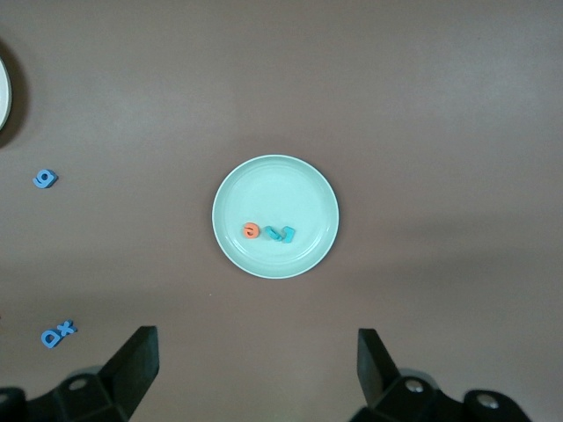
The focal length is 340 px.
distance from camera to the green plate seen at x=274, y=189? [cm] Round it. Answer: 55 cm.
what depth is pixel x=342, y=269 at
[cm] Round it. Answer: 57 cm.
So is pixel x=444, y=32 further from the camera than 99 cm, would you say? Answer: No.
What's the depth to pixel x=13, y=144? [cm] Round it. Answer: 55 cm.
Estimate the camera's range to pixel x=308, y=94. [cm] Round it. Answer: 53 cm.
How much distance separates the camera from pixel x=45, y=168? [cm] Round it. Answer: 56 cm.
